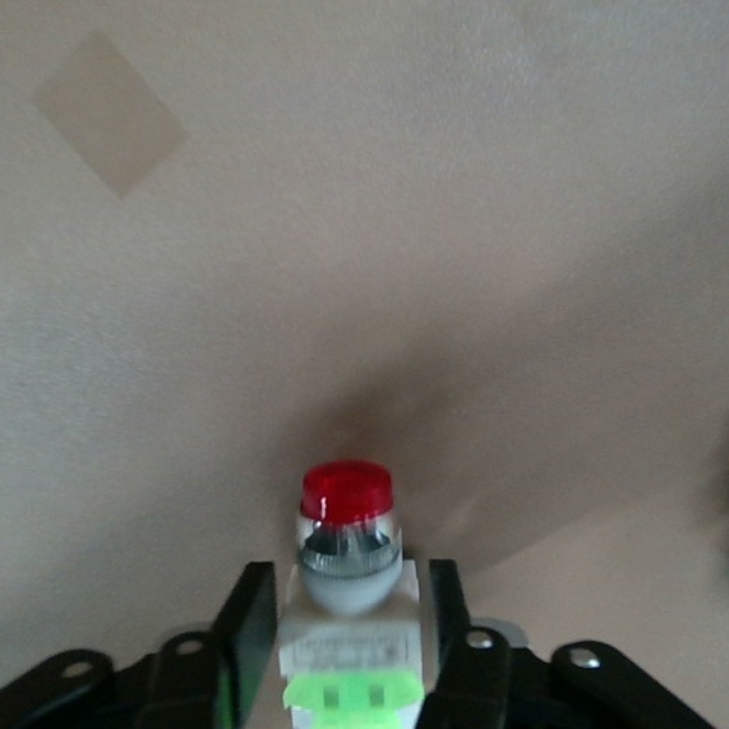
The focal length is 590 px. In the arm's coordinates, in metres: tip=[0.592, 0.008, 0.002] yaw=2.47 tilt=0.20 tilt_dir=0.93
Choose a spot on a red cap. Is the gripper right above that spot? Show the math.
Red cap: at (345, 492)
Spot straight below the gripper: (352, 593)
Offset right in the picture ≈ 0.001 m
Offset up in the picture ≈ 0.036 m
Picture right, in the arm's axes = (cos(yaw), sin(yaw)) = (cos(2.47), sin(2.47)) = (-0.783, 0.622)
Picture up, in the arm's axes = (-sin(yaw), cos(yaw)) = (-0.622, -0.783)
Move = offset right * picture right + offset up * picture up = 0.001 * (-0.783, 0.622) + 0.036 * (-0.622, -0.783) = (-0.023, -0.028) m
Goal = tip + move = (0.592, 0.008) + (-0.023, -0.028) = (0.569, -0.020) m
Length of the move = sqrt((-0.023)^2 + (-0.028)^2) = 0.036 m
Lined up (within 0.02 m)? 0.036 >= 0.02, so no
